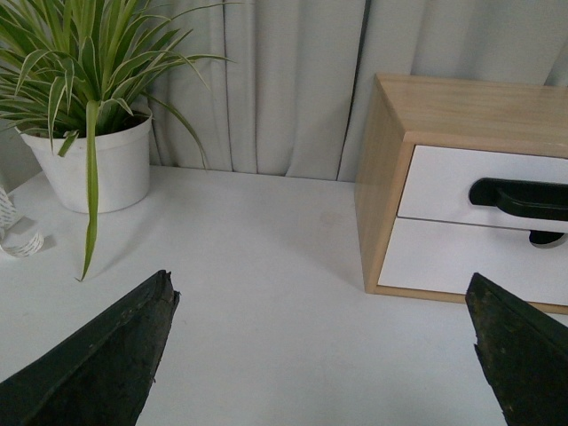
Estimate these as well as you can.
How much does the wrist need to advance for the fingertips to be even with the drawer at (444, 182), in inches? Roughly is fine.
About 9 in.

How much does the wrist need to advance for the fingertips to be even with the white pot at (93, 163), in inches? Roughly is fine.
About 12 in.

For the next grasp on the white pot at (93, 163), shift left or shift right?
From what I can see, left.

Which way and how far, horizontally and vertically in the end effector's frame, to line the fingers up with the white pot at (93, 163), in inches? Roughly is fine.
Go 9 in to the left and 3 in down.

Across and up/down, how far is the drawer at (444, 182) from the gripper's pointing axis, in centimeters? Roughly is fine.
The in-plane displacement from the gripper axis to the drawer at (444, 182) amounts to 15 cm to the right and 7 cm down.

